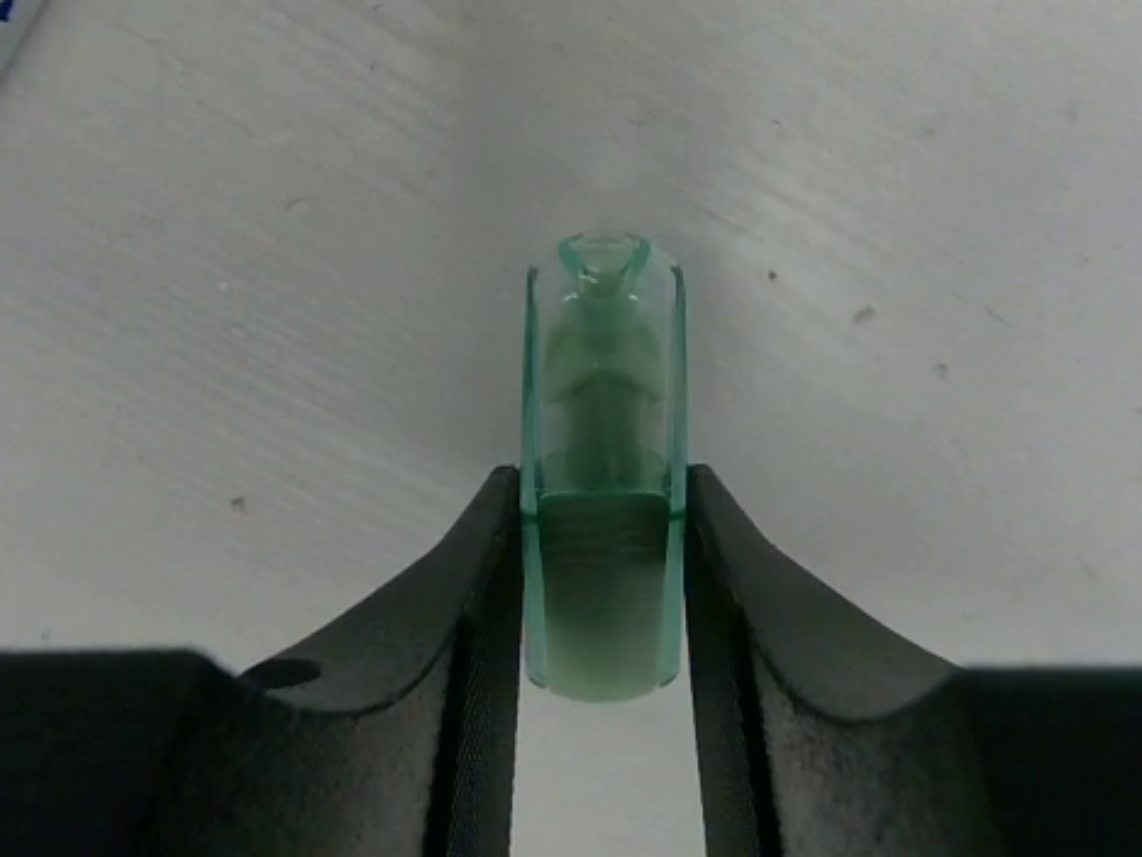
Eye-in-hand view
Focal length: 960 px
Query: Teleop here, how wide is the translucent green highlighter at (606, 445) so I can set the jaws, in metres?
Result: It measures about 0.023 m.
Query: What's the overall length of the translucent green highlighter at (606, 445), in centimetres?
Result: Roughly 7.2 cm.
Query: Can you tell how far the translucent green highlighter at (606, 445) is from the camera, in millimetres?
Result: It's about 133 mm away.
